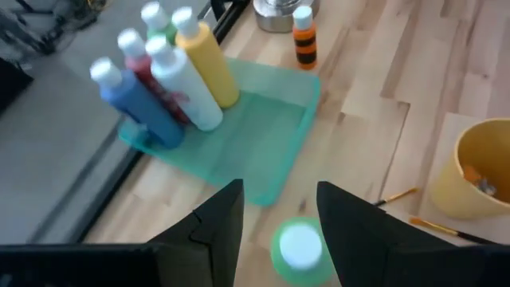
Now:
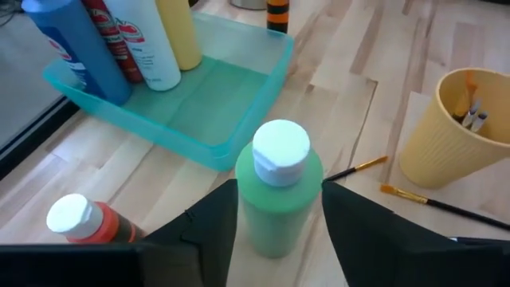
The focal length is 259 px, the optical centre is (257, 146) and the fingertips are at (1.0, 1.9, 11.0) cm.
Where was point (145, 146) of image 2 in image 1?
[199, 185]
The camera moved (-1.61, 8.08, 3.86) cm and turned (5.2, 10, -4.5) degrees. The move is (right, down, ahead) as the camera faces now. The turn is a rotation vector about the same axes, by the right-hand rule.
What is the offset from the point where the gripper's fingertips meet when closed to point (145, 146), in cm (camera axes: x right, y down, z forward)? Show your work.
In image 1: (199, 185)
Lens distortion: small
With the camera's turn undone = (199, 185) rotated by (-5.2, -10, 4.5) degrees = (143, 206)
Shift in y = 206 - 146 = 60 px
Pixels from centre = 206 - 146 = 60 px
Depth = (focal length * move down - pixels from centre * move ahead) / shift = (259 * 8.08 - 60 * 3.86) / 60 = (2092.72 - 231.6) / 60 = 1861.12 / 60 = 31.0 cm
Right of the camera = (x - centre x) * depth / focal length = (145 - 257) * 31.0 / 259 = -13.4 cm
Down from the camera = (y - centre y) * depth / focal length = (146 - 146) * 31.0 / 259 = 0.0 cm
From the fingertips = (right, down, depth) - fingertips = (-13.4, 0.0, 31.0) - (1.0, 1.9, 11.0) = (-14.4, -1.9, 20.0) cm
If I closed now, would that point be between the fingertips? no
